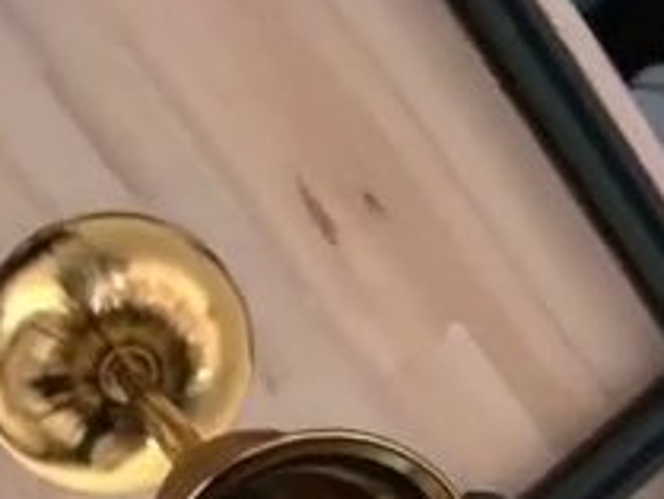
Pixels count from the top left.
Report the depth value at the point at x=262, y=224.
371 mm
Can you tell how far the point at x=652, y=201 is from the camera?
392 mm
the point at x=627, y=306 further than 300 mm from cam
yes
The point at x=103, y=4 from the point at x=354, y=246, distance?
122 mm
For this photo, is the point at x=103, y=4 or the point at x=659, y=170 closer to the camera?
the point at x=103, y=4
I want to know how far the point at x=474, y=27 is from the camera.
392 mm
